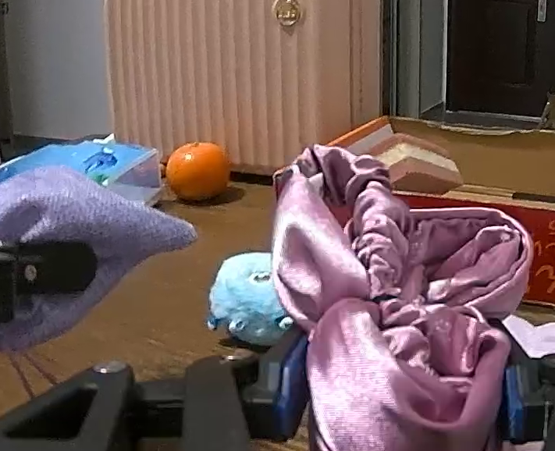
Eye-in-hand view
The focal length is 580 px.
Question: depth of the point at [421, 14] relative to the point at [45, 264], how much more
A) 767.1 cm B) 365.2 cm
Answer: B

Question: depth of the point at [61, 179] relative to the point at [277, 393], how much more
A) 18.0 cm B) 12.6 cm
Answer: B

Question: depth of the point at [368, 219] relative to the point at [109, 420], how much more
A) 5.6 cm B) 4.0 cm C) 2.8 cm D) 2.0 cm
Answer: A

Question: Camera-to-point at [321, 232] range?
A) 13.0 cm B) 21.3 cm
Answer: A

